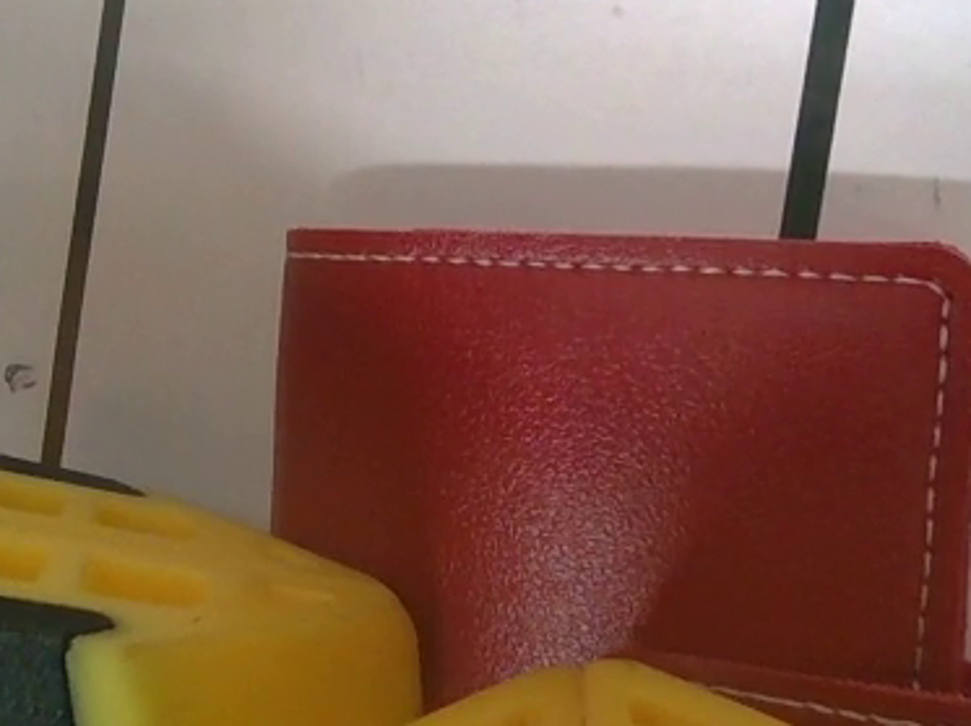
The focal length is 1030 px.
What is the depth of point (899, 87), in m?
0.107
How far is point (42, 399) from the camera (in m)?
0.148
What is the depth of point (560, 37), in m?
0.120
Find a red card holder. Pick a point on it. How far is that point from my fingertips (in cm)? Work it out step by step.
Where the fingertips would meet: at (586, 720), depth ~ 9.3 cm
Red card holder: at (678, 454), depth ~ 9.9 cm
Ahead = object depth - fingertip depth = 9.9 - 9.3 = 0.6 cm
Right of the fingertips ~ 0.9 cm
Down from the fingertips ~ -2.4 cm
Distance = sqrt(ahead**2 + right**2 + down**2) = sqrt(0.6**2 + 0.9**2 + (-2.4)**2) = 2.6 cm
